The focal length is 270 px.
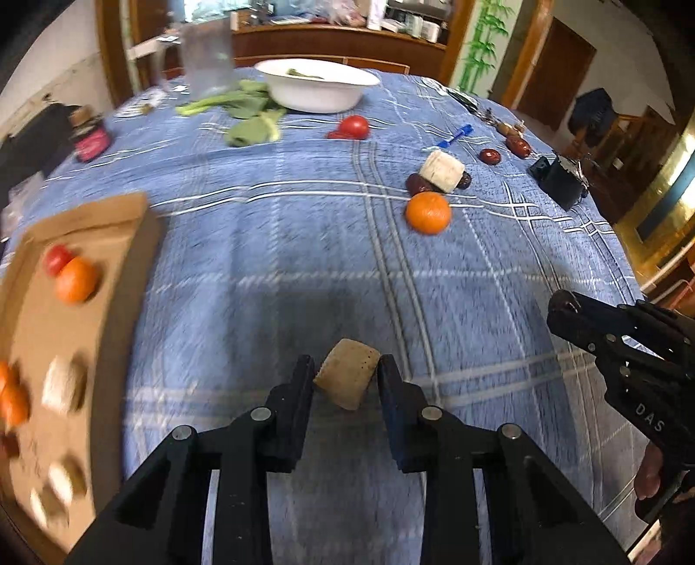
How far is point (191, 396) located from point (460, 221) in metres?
0.229

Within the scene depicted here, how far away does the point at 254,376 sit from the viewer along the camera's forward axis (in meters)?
0.128

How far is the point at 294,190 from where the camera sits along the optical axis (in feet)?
0.642

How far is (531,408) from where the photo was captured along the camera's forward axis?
131 millimetres

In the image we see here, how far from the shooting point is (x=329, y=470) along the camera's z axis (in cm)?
10.9

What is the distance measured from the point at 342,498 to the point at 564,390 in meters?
0.170

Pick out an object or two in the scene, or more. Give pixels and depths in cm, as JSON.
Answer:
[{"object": "box", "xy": [130, 243], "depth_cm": 11.8}, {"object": "tan chunk", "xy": [347, 377], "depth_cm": 10.4}]

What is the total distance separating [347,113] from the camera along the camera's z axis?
27.9 cm

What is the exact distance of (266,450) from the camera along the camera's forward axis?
0.063 m

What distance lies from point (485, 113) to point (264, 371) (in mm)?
554

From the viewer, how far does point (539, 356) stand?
15.1cm

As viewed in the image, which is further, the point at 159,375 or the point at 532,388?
the point at 532,388

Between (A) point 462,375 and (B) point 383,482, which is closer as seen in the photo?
(B) point 383,482

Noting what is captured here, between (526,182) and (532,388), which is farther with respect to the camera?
(526,182)

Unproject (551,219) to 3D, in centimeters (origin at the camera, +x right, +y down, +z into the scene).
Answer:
(22.0, -7.8, 21.7)

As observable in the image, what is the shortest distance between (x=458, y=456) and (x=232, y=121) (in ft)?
1.180

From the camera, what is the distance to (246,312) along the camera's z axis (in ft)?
0.473

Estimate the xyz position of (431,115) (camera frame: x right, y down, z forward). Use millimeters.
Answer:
(124, -258, 313)
